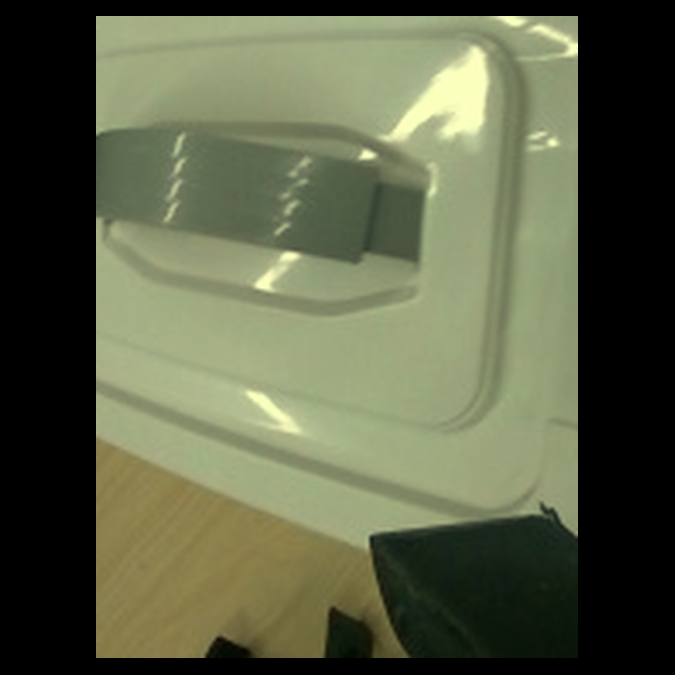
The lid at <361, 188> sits eighteen centimetres from the camera.
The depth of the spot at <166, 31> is twenty-three centimetres.
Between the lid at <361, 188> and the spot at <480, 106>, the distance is three centimetres.
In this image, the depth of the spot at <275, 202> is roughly eighteen centimetres.
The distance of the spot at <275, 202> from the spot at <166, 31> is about nine centimetres.
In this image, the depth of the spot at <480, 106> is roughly seventeen centimetres.
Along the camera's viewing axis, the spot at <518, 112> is seventeen centimetres out.
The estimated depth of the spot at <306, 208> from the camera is eighteen centimetres.
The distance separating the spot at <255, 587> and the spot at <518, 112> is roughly thirty-two centimetres.
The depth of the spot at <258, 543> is forty-one centimetres.
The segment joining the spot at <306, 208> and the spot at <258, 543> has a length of twenty-seven centimetres.
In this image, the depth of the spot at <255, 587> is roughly forty-one centimetres.
